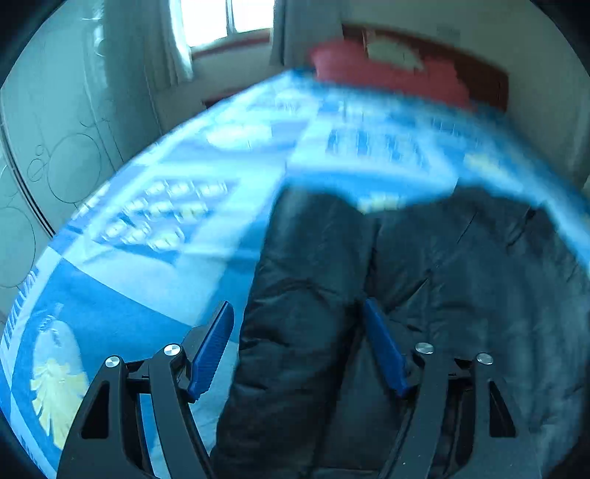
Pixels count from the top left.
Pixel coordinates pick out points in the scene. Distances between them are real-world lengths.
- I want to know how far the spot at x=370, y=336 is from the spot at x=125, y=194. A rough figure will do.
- I'd say 342 mm.
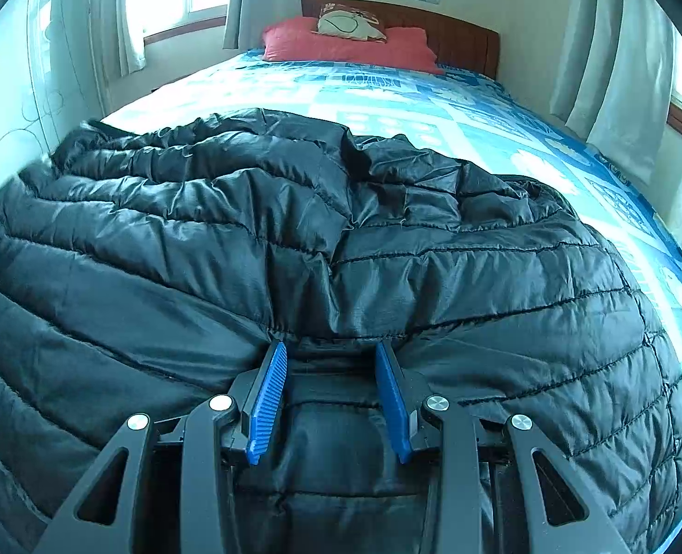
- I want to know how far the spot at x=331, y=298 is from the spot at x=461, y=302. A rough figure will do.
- I'd say 63 mm.
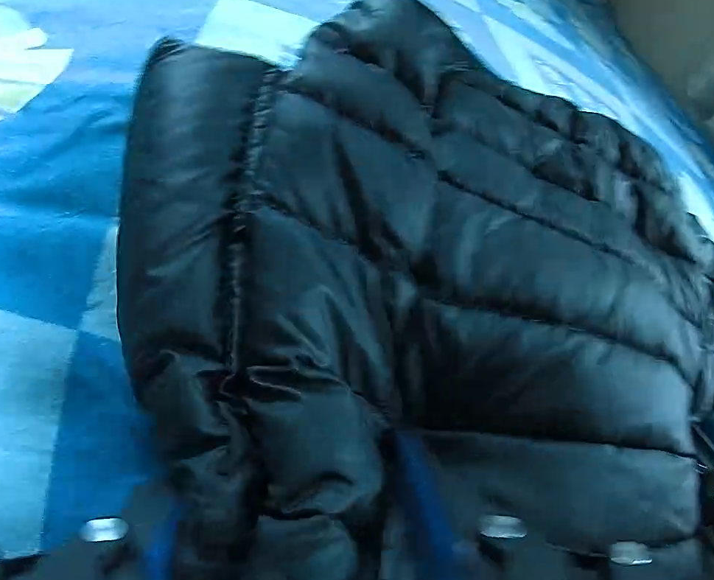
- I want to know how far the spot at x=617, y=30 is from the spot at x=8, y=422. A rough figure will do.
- I'd say 1617 mm.
